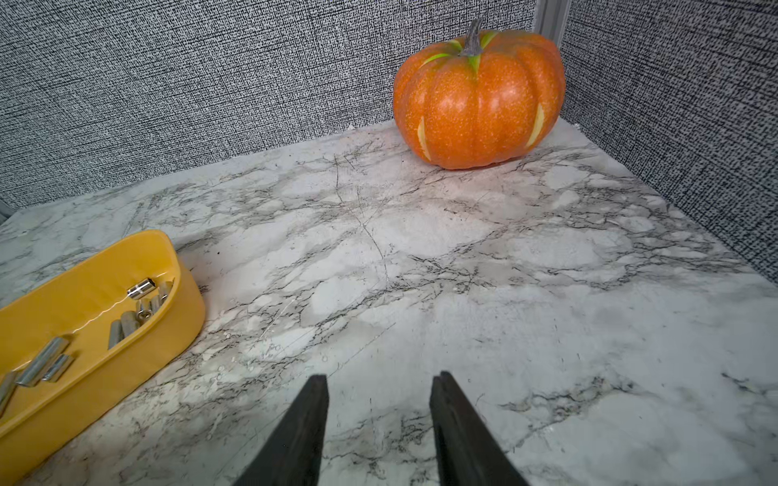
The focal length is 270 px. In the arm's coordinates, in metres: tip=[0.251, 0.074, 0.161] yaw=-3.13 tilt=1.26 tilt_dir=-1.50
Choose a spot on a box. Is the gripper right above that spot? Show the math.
Box: pixel (105, 378)
Going straight down, the gripper lands at: (418, 463)
Gap right in the picture ~ -0.266 m
Gap up in the picture ~ 0.054 m
Picture right, in the arm's axes = (cos(yaw), sin(yaw)) = (cos(-3.13), sin(-3.13)) = (-1.000, -0.012)
Picture up, in the arm's axes = (-sin(yaw), cos(yaw)) = (0.012, -1.000)
Move = gap right * picture right + gap up * picture up = -0.266 * (-1.000, -0.012) + 0.054 * (0.012, -1.000) = (0.267, -0.051) m
Goal = tip + move = (0.251, 0.074) + (0.267, -0.051) = (0.518, 0.023) m
Length of the move = sqrt(0.267**2 + (-0.051)**2) = 0.272 m
Lined up (within 0.02 m)? 0.272 >= 0.02, so no
